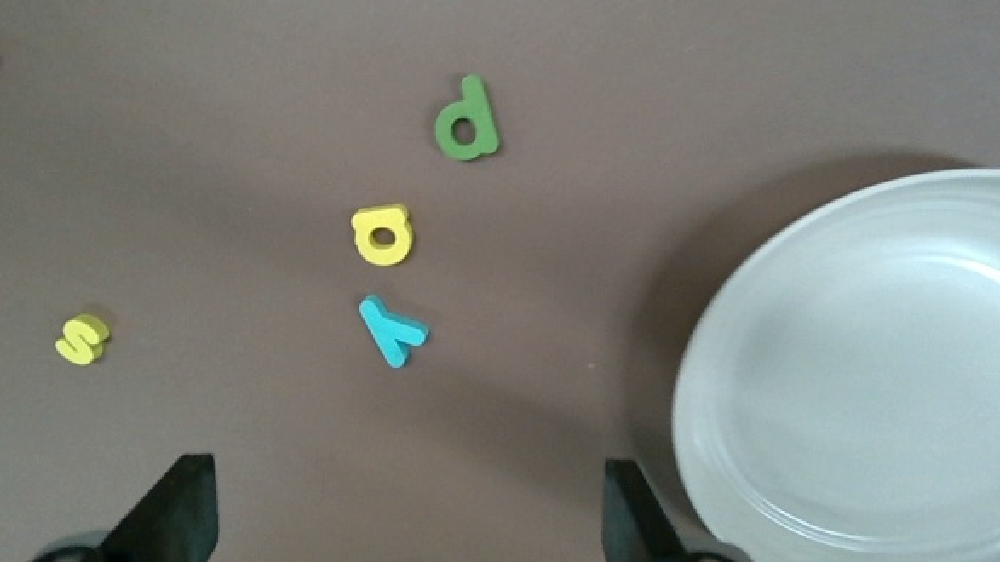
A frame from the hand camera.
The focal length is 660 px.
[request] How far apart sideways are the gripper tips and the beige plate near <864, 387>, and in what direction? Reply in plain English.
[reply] 18.5cm to the right to line up with the beige plate near <864, 387>.
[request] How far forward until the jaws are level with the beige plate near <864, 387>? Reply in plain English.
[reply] Approx. 11.3cm.
